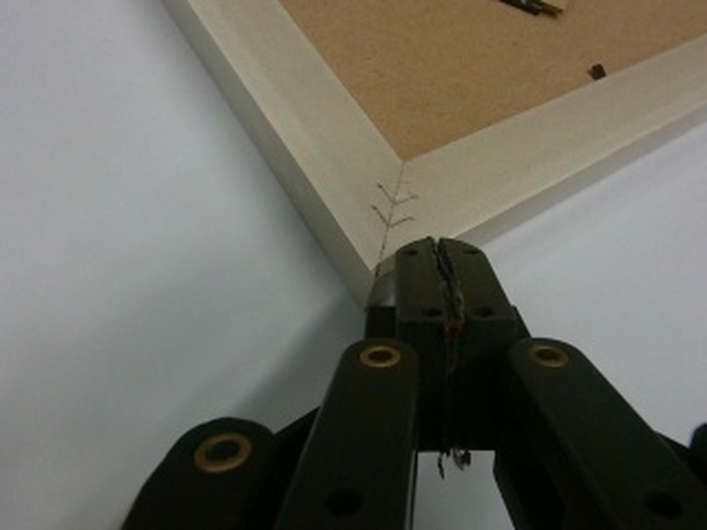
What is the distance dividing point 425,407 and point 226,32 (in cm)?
14.3

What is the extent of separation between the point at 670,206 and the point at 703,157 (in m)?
0.03

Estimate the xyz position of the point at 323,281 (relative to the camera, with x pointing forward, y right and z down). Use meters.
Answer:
(0.125, -0.007, 0.004)

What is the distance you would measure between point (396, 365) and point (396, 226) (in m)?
0.06

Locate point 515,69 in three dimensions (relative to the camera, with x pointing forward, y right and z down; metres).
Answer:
(0.193, 0.067, -0.081)

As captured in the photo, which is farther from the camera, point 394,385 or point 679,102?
point 679,102

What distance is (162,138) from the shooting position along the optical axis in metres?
0.15

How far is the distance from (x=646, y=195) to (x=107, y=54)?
19.3 cm

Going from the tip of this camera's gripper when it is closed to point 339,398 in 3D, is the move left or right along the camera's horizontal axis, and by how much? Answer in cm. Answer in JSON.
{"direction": "left", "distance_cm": 2.0}

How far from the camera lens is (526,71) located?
0.631 ft

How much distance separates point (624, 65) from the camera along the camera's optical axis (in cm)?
19.8

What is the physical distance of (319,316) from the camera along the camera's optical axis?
0.12 meters

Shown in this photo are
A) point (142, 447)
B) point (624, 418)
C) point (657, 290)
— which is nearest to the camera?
point (624, 418)

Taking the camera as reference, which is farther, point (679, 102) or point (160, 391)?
point (679, 102)

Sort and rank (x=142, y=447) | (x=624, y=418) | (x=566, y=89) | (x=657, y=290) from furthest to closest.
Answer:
(x=566, y=89)
(x=657, y=290)
(x=142, y=447)
(x=624, y=418)

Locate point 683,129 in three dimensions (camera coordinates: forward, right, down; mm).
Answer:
(181, 132, -55)

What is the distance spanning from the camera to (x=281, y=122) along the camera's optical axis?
14.2 centimetres

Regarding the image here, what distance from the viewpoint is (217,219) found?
0.14 m

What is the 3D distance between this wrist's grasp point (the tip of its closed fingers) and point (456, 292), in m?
0.02

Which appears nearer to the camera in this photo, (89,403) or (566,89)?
(89,403)

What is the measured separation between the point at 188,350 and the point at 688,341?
5.67 inches

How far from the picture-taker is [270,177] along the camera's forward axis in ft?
0.48

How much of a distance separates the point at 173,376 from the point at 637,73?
21.0 centimetres

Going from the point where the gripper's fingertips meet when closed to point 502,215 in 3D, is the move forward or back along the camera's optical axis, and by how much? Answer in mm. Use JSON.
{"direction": "forward", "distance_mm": 27}

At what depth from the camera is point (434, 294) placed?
3.43 inches

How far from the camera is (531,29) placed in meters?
0.21

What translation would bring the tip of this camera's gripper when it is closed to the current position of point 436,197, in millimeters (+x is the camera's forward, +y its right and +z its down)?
(30, 6, -28)
